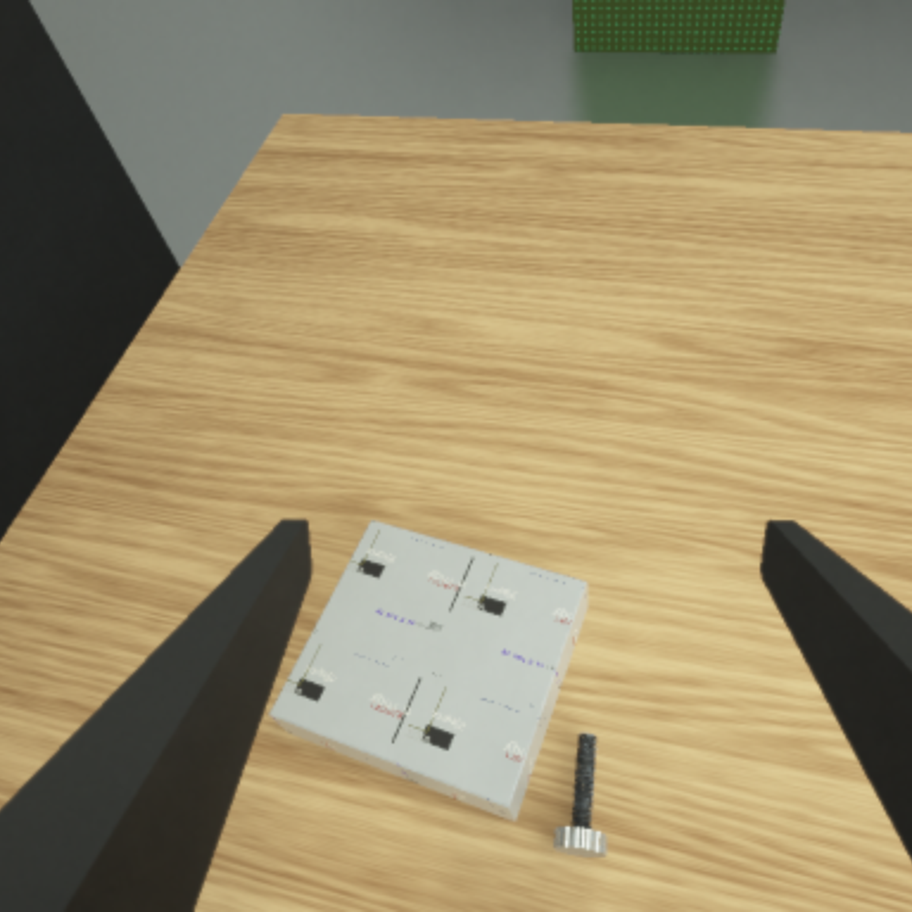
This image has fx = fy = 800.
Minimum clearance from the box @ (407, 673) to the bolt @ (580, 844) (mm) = 14
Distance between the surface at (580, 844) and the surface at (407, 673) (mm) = 91
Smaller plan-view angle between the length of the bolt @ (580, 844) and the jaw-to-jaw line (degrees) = 82
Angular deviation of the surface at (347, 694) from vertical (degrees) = 90
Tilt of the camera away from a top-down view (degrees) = 37
